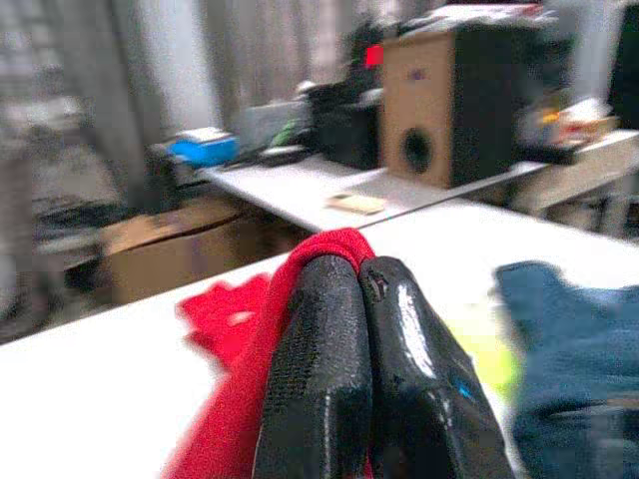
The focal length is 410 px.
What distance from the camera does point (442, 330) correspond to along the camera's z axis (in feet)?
0.226

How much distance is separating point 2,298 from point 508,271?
1217 mm

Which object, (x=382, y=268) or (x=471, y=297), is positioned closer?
(x=382, y=268)

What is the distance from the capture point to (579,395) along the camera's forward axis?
24.6cm

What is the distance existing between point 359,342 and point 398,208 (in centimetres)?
80.3

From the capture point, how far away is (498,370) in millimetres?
333

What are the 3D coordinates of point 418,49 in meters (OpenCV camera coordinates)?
(0.212, -0.421, 0.894)

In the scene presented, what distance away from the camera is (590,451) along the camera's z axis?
0.740 ft

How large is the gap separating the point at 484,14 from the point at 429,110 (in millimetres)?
231

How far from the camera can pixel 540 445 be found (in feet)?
0.829

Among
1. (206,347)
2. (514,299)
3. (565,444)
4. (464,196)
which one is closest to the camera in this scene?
(565,444)

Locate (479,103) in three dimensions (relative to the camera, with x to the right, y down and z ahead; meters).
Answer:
(0.344, -0.299, 0.888)

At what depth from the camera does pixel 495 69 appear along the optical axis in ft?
2.900

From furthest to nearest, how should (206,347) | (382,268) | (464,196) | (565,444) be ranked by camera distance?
1. (464,196)
2. (206,347)
3. (565,444)
4. (382,268)

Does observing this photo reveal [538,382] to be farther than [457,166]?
No

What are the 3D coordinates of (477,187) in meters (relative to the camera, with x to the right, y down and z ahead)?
(0.354, -0.120, 0.929)

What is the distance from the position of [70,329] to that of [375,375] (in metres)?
0.591

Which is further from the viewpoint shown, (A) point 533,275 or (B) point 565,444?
(A) point 533,275

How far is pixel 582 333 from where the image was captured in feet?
0.989

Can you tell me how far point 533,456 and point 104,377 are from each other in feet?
1.357

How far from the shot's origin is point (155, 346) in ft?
1.577

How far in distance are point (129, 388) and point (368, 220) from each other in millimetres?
518

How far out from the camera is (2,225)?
104.9 centimetres
